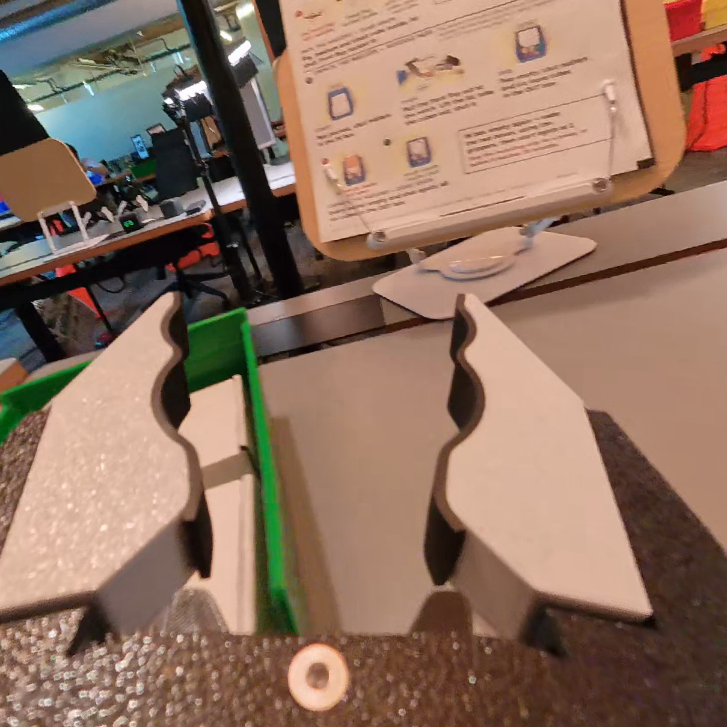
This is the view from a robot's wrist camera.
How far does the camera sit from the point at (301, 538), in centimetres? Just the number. 31.1
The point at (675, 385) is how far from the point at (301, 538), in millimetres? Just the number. 271
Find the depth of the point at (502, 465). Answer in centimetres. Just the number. 8.2
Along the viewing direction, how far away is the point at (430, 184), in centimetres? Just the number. 45.7
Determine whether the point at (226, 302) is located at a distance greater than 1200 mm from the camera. Yep
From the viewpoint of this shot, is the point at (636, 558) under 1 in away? Nope
